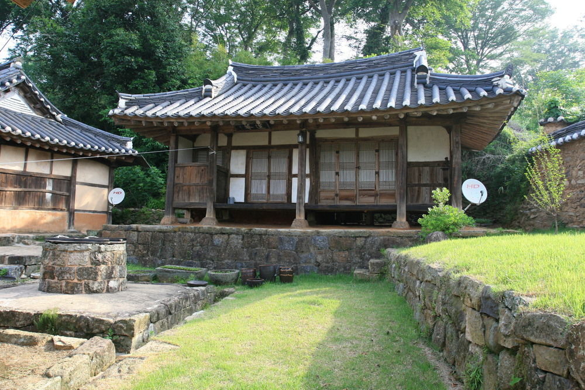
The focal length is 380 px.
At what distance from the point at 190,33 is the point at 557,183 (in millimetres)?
25740

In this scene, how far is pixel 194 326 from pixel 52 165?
11648 millimetres

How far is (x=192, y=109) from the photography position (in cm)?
1104

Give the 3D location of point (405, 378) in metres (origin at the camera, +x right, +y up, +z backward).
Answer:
(1.05, -1.70, -3.52)

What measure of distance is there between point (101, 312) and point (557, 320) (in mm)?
4972

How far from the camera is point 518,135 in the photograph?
16031 mm

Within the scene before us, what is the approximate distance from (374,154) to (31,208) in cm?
1178

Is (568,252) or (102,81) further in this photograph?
(102,81)

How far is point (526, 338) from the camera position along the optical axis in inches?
89.1

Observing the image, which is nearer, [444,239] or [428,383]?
[428,383]

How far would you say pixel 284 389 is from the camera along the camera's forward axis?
3.39m

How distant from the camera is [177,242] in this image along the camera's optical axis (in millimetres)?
10438

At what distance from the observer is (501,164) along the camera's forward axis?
49.6 feet

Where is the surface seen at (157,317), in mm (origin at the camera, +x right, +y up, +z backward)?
(-1896, -1715, -5352)

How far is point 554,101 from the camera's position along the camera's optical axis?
49.5 ft

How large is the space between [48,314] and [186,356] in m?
2.05

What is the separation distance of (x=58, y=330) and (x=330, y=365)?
3.50 metres

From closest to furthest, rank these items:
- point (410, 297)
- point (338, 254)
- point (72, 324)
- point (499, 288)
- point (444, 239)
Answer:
point (499, 288)
point (72, 324)
point (410, 297)
point (444, 239)
point (338, 254)

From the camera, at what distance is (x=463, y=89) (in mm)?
9188

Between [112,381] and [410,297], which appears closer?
[112,381]

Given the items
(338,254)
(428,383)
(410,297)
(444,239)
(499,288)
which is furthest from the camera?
(338,254)

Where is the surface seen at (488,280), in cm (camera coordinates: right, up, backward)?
(160, -70, -311)

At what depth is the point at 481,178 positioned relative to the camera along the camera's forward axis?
15930mm
